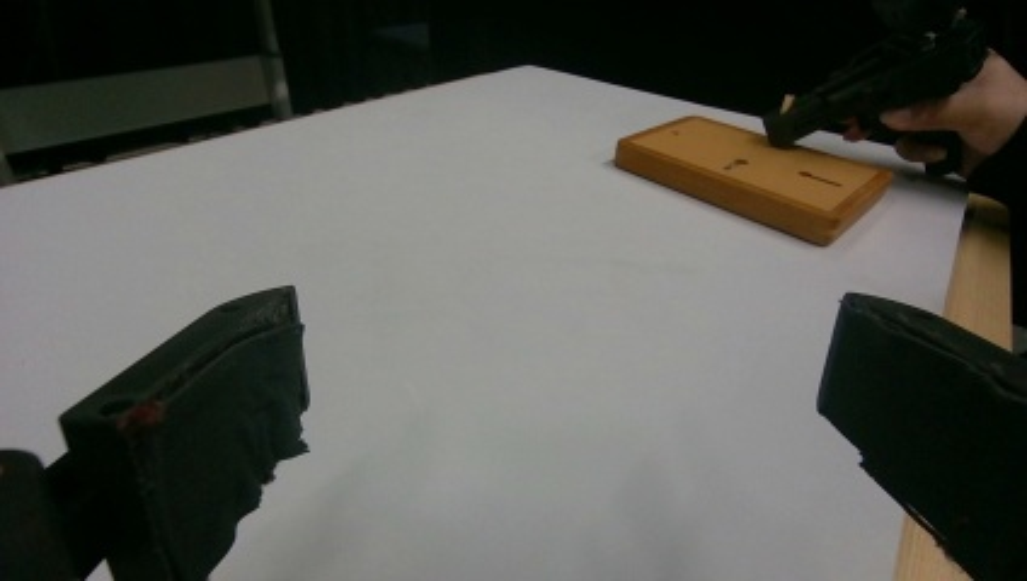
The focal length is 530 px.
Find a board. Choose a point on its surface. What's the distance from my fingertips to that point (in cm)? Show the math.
Where the fingertips would meet: at (561, 320), depth ≈ 11.2 cm
Board: at (749, 177), depth ≈ 36.1 cm
Forward = object depth − fingertip depth = 36.1 − 11.2 = 24.9 cm
Right of the fingertips ≈ 15.4 cm
Down from the fingertips ≈ -8.4 cm
Straight-line distance = √(forward² + right² + down²) = √(24.9² + 15.4² + (-8.4)²) = 30.5 cm
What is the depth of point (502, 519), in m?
0.17
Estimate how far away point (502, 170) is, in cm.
40.7
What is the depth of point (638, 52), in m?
0.76
